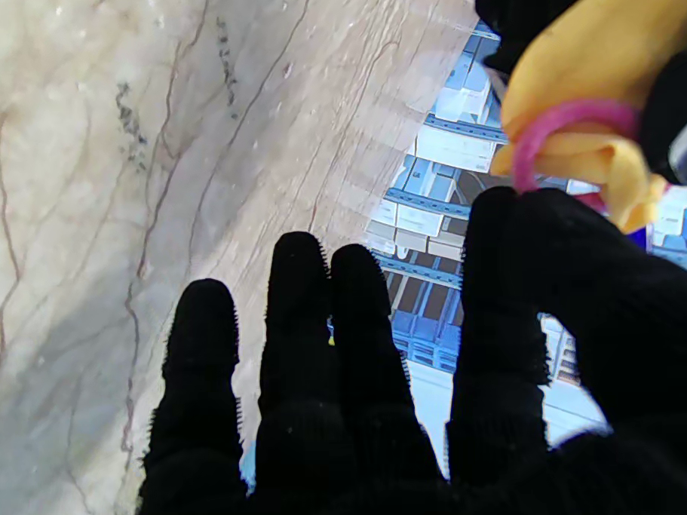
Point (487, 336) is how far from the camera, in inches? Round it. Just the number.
4
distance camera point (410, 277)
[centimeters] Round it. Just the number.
49
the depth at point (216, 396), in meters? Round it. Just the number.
0.11
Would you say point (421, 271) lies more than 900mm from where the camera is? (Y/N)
N
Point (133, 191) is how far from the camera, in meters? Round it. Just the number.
0.16
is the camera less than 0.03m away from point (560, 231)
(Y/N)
N
